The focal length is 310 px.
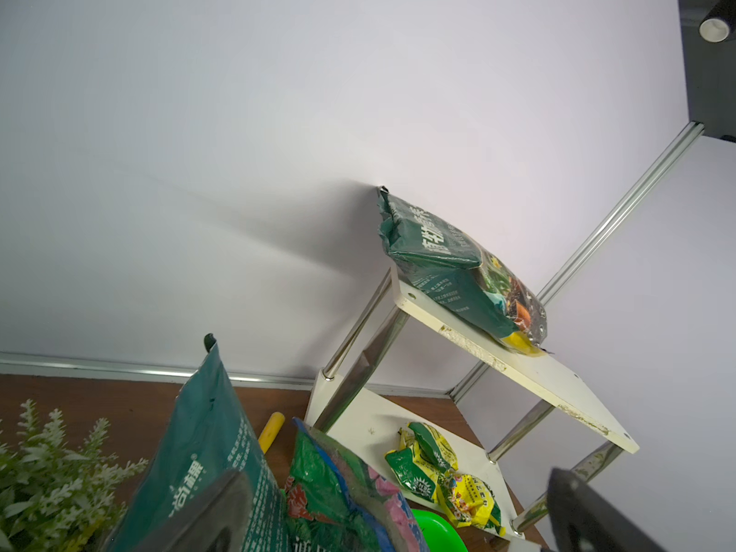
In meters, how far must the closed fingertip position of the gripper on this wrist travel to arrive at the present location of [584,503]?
0.050

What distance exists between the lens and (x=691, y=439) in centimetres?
57.5

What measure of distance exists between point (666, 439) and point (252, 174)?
939 millimetres

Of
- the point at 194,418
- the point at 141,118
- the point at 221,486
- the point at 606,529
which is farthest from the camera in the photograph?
the point at 141,118

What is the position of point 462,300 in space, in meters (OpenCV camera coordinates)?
(0.123, 0.031, 0.393)

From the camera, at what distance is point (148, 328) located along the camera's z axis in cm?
49.5

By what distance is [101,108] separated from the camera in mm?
355

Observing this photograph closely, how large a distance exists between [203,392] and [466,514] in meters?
0.484

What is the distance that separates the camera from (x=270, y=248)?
0.496 meters

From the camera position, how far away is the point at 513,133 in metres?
0.549

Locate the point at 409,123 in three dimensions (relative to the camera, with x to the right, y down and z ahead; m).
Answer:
(0.065, -0.212, 0.474)

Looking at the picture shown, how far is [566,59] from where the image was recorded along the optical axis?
512 mm

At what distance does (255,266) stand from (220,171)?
14.0cm

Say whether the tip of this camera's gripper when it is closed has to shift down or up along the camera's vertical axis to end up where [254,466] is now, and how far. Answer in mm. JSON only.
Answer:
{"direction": "down", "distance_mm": 86}

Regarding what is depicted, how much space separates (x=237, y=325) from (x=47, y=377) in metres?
0.235

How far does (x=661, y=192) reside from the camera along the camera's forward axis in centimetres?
74.7

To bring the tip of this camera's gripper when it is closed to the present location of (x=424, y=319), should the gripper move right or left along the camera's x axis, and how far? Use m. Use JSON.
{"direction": "right", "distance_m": 0.064}

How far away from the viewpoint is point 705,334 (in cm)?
60.9

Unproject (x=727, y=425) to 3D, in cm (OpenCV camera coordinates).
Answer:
(72.1, 27.7, 54.5)

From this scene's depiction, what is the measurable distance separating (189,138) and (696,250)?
3.322 feet

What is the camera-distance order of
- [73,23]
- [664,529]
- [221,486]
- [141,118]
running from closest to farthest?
[221,486]
[73,23]
[141,118]
[664,529]

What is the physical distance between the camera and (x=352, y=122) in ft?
1.459

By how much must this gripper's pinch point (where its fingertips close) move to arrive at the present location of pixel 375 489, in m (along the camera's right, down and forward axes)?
(-0.001, 0.122, 0.174)

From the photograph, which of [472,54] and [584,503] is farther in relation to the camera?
[472,54]

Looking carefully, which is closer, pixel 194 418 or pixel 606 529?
pixel 606 529

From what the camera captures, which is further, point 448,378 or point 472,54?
point 448,378

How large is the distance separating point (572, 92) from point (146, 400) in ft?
2.815
